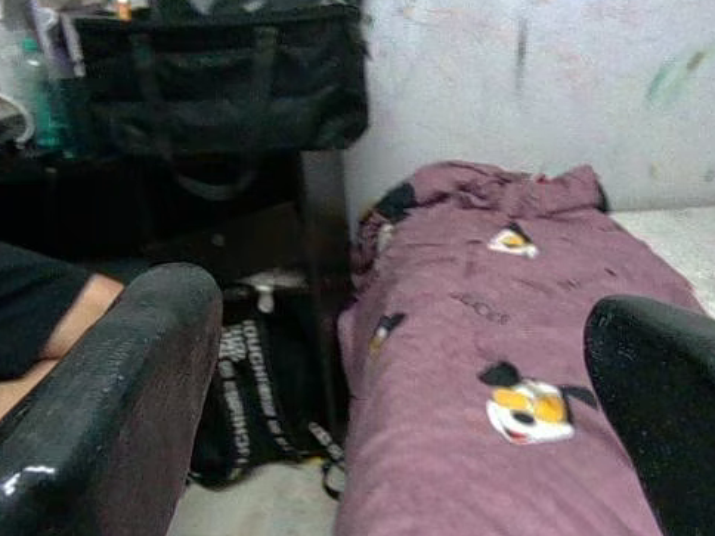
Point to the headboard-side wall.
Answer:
[604,46]

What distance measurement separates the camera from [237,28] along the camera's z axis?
88.0 cm

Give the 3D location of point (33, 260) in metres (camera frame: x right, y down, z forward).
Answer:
(-0.408, -0.009, 0.762)

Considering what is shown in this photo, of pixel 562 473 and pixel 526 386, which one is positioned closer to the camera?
pixel 562 473

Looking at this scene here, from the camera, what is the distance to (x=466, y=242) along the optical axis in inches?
40.67

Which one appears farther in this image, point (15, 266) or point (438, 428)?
point (15, 266)

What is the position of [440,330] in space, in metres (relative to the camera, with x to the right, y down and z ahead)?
(0.112, 0.083, 0.797)

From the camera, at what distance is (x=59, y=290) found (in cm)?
75.7

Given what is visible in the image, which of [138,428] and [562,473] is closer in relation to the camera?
[138,428]

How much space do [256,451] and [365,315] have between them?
13.69 inches

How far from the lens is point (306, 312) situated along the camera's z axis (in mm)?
1104

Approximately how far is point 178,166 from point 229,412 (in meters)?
0.460

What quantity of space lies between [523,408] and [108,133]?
747mm

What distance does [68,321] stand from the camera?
75.0cm

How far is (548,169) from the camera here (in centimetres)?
127.5

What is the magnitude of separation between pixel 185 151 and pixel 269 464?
646 mm

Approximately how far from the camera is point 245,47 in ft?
2.906

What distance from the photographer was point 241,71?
893mm
